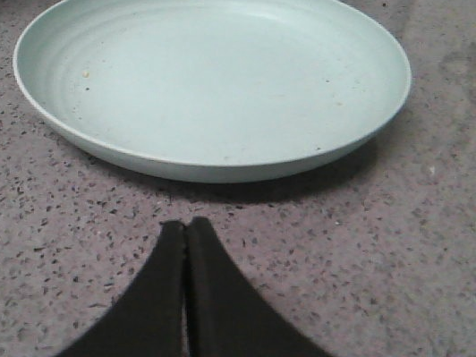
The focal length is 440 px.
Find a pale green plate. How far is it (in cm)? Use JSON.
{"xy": [206, 79], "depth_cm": 25.2}
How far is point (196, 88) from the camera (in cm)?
24.4
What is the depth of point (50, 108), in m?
0.21
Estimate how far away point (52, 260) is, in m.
0.16
